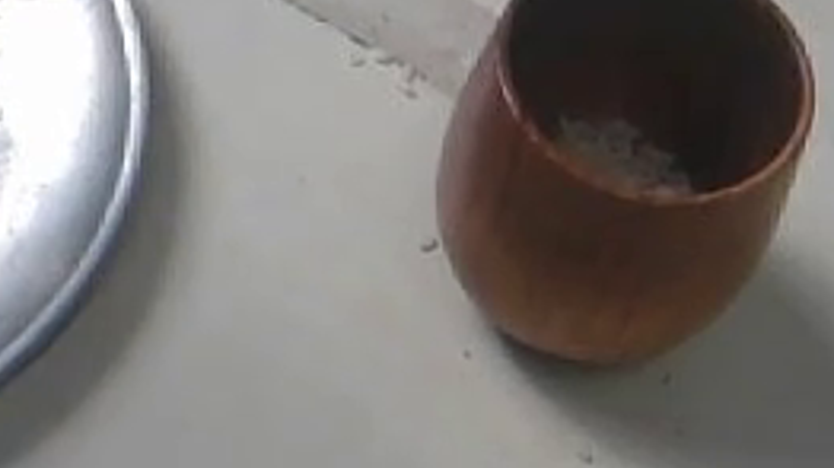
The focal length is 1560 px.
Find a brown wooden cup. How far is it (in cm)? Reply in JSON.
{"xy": [596, 265], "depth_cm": 31.3}
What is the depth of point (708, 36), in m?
0.339
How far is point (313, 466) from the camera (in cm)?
34.6
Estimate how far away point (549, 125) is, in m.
0.365
